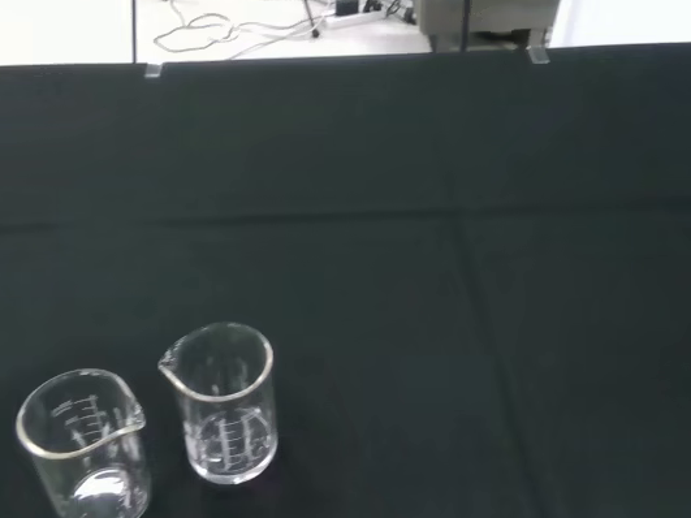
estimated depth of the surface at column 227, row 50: 94.1 in
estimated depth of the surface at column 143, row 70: 39.4 in
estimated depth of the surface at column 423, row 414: 23.7 in
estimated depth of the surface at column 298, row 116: 36.3 in
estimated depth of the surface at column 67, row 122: 35.8 in
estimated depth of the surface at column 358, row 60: 40.3 in
